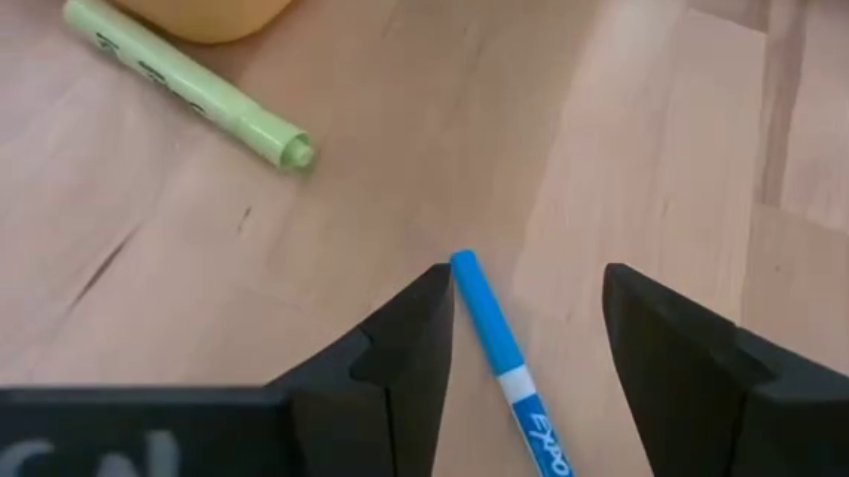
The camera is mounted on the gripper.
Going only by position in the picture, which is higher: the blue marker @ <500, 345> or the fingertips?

The fingertips

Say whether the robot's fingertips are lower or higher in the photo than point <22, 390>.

Higher

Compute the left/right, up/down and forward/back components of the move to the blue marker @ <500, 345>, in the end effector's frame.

Left by 0.2 cm, down by 5.2 cm, forward by 5.2 cm

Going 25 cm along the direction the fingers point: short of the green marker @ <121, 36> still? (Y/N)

N

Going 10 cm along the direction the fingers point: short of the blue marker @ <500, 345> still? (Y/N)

N

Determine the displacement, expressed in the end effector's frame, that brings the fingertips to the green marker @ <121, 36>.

Left by 15.8 cm, up by 5.4 cm, forward by 11.4 cm

